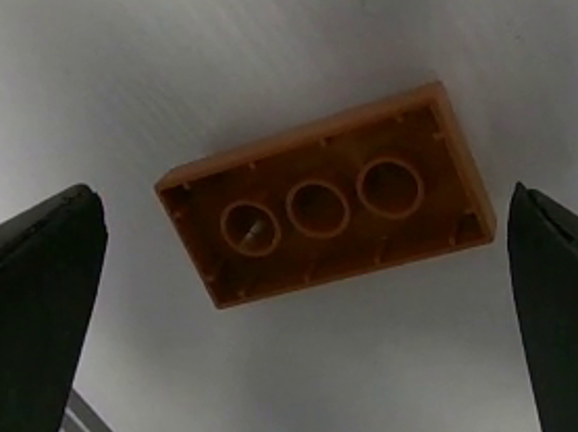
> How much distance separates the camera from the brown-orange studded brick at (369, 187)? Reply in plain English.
The distance between the lens and the brown-orange studded brick at (369, 187) is 16.2 centimeters.
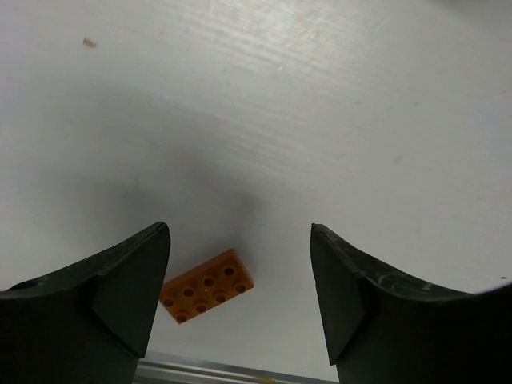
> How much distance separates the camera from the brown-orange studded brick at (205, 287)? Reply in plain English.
The distance between the lens and the brown-orange studded brick at (205, 287) is 21.7 centimeters.
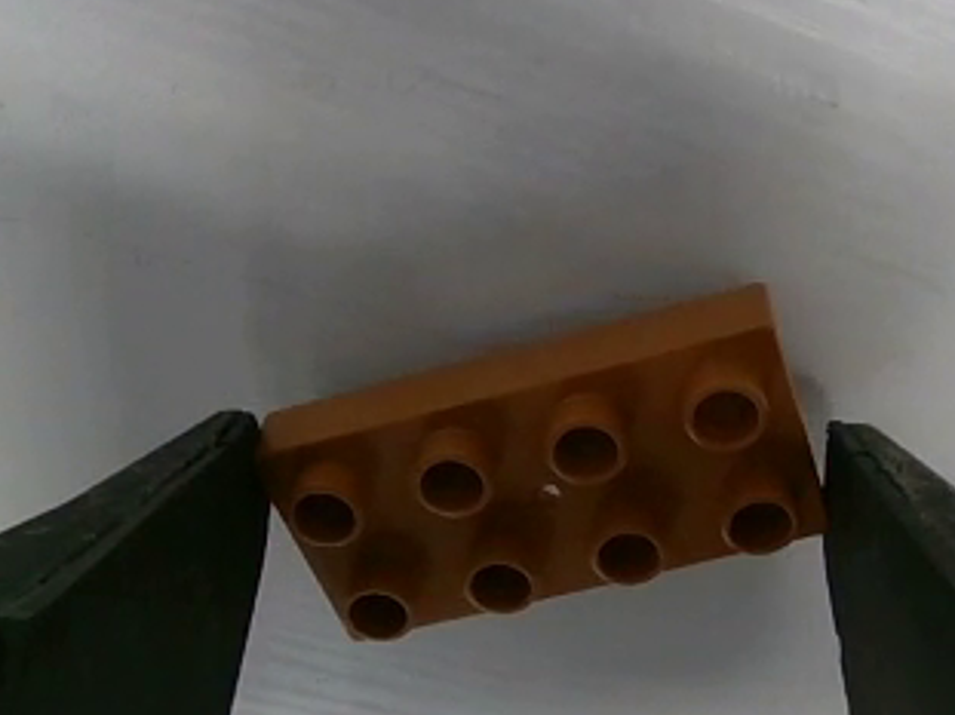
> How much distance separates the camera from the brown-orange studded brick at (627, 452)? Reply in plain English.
The distance between the lens and the brown-orange studded brick at (627, 452) is 13.7 centimeters.
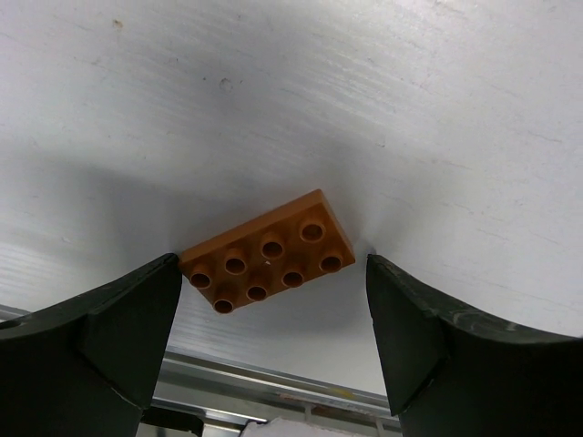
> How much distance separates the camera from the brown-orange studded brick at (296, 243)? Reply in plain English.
The distance between the lens and the brown-orange studded brick at (296, 243) is 13.3 centimeters.
